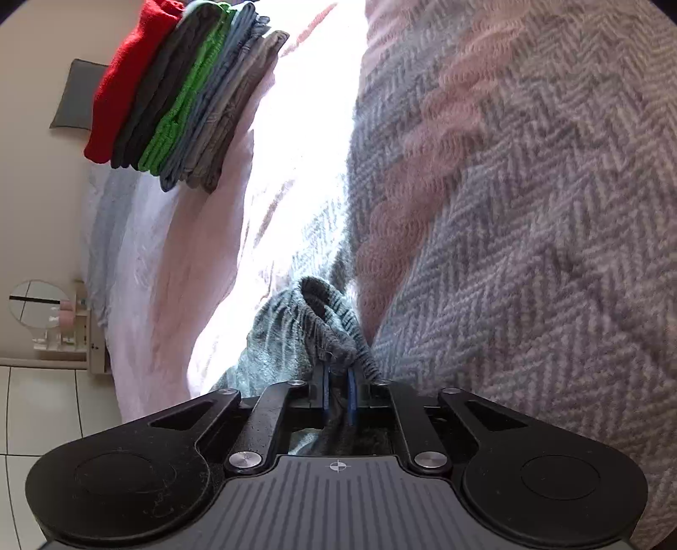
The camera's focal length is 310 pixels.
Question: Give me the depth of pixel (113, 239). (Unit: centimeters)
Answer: about 110.1 centimeters

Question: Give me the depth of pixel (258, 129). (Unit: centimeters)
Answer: about 34.0 centimeters

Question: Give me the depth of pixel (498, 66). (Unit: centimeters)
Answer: about 13.5 centimeters

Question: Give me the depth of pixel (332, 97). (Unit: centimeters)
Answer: about 23.9 centimeters

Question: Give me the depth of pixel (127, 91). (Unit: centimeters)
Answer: about 29.6 centimeters

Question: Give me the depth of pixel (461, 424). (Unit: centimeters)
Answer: about 7.2 centimeters

